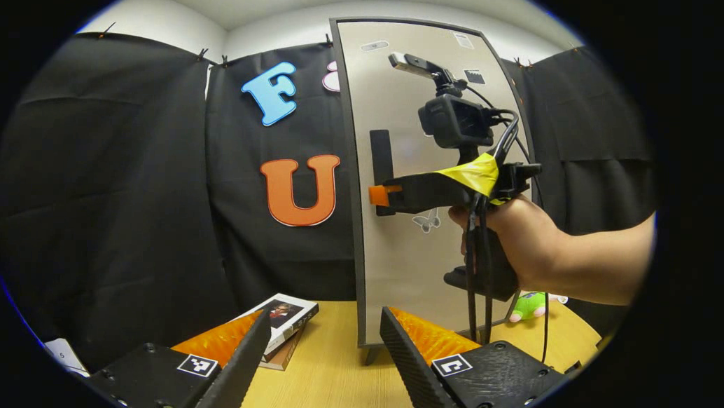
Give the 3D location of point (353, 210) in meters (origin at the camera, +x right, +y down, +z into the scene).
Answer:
(-0.013, 0.013, 0.371)

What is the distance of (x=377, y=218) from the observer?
1.222 feet

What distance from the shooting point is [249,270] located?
2.709 ft

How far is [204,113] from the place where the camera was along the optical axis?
710 mm

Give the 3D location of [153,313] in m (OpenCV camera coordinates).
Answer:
(-0.768, 0.471, 0.460)

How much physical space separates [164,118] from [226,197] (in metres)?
0.473

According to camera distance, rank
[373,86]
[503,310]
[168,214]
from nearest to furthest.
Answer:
[373,86], [503,310], [168,214]

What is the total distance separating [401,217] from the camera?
1.225ft

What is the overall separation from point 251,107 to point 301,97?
225 millimetres

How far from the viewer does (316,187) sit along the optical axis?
2.683ft

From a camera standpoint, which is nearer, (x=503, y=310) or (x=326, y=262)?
(x=503, y=310)

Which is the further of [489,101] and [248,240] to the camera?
[248,240]

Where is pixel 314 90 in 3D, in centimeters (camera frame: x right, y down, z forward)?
(-18.1, -53.9, 80.9)

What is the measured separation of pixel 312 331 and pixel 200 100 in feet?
3.680

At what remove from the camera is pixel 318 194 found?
81.8cm

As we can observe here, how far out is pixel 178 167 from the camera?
0.626 m

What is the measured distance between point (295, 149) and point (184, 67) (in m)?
0.710

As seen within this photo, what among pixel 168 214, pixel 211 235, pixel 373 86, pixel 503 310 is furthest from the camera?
pixel 211 235

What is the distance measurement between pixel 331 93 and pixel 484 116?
78.6cm

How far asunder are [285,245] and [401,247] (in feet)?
1.903

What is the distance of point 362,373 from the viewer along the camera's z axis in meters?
0.406

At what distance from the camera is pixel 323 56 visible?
0.804 meters

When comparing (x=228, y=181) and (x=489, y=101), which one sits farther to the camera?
(x=228, y=181)
